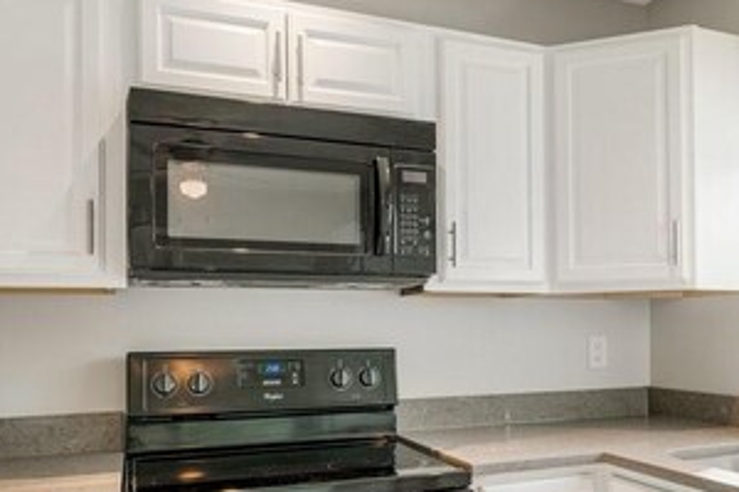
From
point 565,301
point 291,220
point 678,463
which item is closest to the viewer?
point 678,463

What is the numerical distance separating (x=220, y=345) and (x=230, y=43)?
2.68 feet

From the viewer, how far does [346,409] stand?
7.27 ft

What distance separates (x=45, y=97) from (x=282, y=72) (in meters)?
0.55

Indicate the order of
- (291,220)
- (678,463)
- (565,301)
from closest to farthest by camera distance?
(678,463) → (291,220) → (565,301)

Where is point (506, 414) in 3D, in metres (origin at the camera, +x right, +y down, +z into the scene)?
(0.46, 0.57, 2.44)

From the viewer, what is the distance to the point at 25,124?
190 cm

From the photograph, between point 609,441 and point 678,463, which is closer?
point 678,463

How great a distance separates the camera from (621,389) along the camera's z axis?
8.53ft

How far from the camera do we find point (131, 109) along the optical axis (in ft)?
6.27

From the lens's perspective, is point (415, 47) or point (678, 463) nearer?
point (678, 463)

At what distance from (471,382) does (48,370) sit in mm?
1220

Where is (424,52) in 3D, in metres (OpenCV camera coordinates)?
(0.17, -0.53, 2.20)

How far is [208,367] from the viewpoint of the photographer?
83.7 inches

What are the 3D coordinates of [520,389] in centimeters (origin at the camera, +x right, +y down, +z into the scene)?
(52, 49, 248)

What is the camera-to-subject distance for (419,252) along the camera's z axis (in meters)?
2.04

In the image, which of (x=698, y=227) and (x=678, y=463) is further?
(x=698, y=227)

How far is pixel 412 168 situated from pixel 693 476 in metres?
1.07

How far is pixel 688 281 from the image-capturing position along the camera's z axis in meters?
2.03

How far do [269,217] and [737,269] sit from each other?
4.36 feet

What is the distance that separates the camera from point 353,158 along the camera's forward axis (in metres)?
2.03

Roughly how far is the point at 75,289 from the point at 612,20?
6.64 feet

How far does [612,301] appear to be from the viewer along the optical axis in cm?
264
